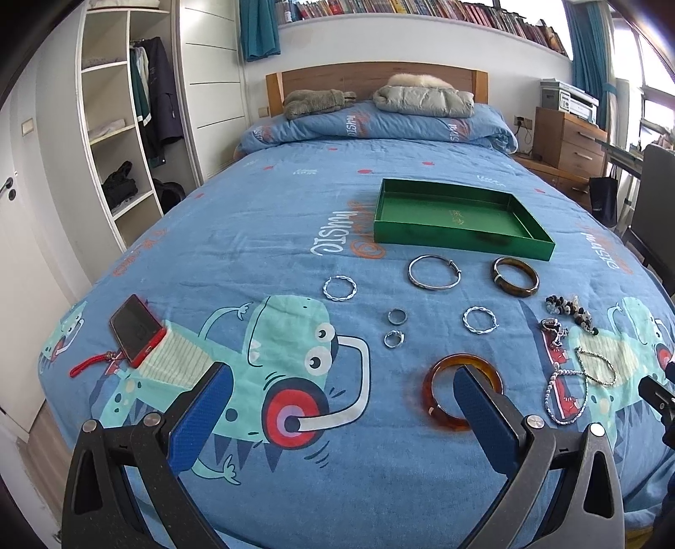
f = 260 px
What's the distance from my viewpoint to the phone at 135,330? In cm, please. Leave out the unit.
29.1
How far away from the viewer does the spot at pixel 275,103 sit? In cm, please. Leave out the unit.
150.7
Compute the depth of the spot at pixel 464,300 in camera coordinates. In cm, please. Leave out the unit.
28.3
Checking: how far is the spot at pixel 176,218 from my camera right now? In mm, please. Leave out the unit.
605
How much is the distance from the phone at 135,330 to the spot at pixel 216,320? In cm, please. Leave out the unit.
15.1
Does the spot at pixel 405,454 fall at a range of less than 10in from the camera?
yes
